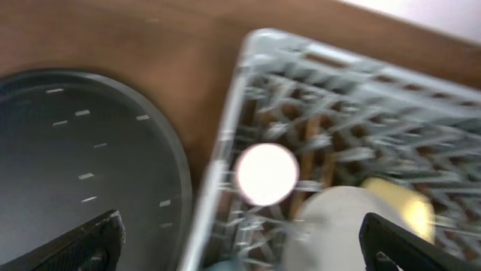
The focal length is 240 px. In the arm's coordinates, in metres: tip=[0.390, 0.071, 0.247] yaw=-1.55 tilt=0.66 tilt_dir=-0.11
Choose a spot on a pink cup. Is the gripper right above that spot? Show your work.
Pink cup: at (264, 173)
Where the gripper would land: (220, 201)
Offset right in the image ≈ 0.042 m
Offset up in the image ≈ 0.031 m
Image right, in the arm's axes = (cos(yaw), sin(yaw)) = (cos(-1.55), sin(-1.55)) = (0.021, -1.000)
Image up, in the arm's axes = (-sin(yaw), cos(yaw)) = (1.000, 0.021)
Move = offset right × image right + offset up × image up = 0.042 × (0.021, -1.000) + 0.031 × (1.000, 0.021) = (0.032, -0.041) m
Target = tip + move = (0.390, 0.071) + (0.032, -0.041) = (0.422, 0.030) m
Distance to move = √(0.032² + (-0.041)²) = 0.052 m
Lined up (within 0.02 m)? 0.052 ≥ 0.02, so no
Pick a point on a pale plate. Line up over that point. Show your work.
Pale plate: at (338, 226)
Where the gripper would land: (220, 201)
Offset right in the image ≈ 0.136 m
Offset up in the image ≈ -0.027 m
Image right, in the arm's axes = (cos(yaw), sin(yaw)) = (cos(-1.55), sin(-1.55)) = (0.021, -1.000)
Image up, in the arm's axes = (-sin(yaw), cos(yaw)) = (1.000, 0.021)
Move = offset right × image right + offset up × image up = 0.136 × (0.021, -1.000) + (-0.027) × (1.000, 0.021) = (-0.024, -0.137) m
Target = tip + move = (0.390, 0.071) + (-0.024, -0.137) = (0.366, -0.066) m
Distance to move = √((-0.024)² + (-0.137)²) = 0.139 m
Lined up before moving (within 0.02 m)? 0.139 ≥ 0.02, so no
